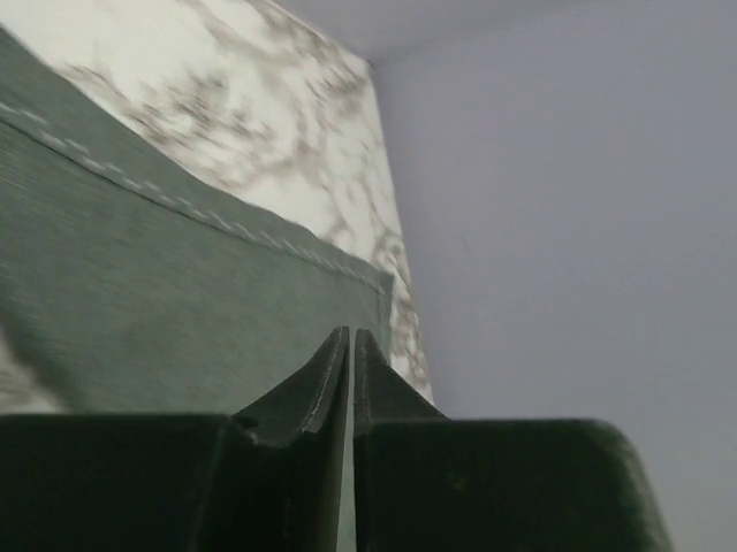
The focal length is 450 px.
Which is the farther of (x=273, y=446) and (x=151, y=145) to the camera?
(x=151, y=145)

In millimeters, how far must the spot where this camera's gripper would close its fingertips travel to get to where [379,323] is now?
346

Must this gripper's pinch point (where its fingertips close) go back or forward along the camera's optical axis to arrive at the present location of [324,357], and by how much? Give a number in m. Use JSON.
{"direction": "back", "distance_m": 0.036}

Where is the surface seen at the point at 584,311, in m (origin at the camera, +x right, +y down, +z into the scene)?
(0.279, 0.039, 0.589)

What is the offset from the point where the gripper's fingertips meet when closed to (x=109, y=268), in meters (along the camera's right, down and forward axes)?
(-0.114, -0.025, 0.057)

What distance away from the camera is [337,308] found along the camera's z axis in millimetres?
407

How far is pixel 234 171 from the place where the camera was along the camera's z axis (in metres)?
0.301

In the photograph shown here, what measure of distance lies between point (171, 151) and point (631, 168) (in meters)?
0.517

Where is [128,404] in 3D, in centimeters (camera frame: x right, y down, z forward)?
(-11.2, 5.6, 20.5)

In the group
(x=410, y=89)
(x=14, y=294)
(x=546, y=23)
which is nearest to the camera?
(x=14, y=294)

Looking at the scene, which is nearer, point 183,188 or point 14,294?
point 14,294

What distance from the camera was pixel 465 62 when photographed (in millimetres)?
579

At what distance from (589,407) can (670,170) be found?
319 millimetres

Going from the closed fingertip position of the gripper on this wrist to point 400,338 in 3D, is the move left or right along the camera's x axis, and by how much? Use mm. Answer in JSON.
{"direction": "right", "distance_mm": 42}

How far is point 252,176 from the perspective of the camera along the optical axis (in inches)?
12.59

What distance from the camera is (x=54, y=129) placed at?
0.189m

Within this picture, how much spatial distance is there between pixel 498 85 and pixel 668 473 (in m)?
0.556

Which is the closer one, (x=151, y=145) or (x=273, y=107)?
(x=151, y=145)

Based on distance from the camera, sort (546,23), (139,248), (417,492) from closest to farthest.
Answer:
(417,492) → (139,248) → (546,23)

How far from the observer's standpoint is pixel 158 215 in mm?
234

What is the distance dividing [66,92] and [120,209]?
5.4 centimetres

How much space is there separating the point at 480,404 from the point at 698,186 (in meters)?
0.391

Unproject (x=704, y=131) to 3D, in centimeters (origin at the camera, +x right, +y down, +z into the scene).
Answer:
(37.7, -17.0, 50.5)

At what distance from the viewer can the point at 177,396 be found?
0.762 ft

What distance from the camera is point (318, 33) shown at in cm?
44.8

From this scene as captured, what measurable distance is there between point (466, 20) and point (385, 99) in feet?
0.488

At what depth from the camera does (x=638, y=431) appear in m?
0.594
